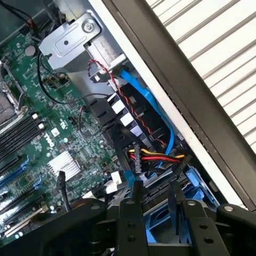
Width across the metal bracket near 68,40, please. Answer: The metal bracket near 68,40: about 48 millimeters.
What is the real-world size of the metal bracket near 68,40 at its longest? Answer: That's around 77 millimeters.
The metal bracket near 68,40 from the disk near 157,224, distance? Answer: Best guess: 264 millimeters.
